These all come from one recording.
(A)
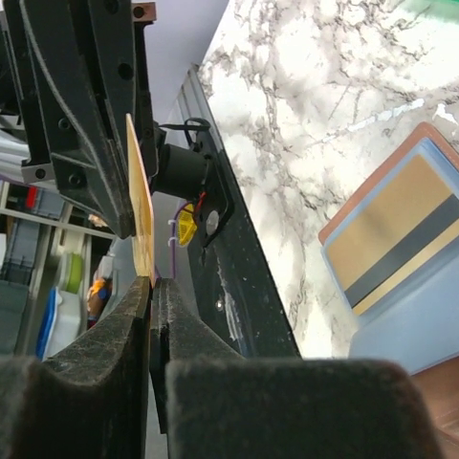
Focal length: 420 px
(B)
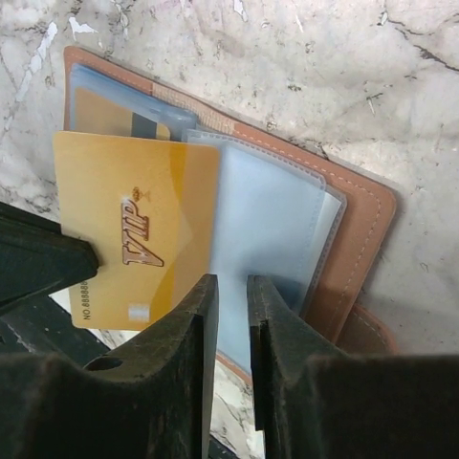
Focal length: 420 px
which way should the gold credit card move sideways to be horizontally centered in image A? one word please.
left
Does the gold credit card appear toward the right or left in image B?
left
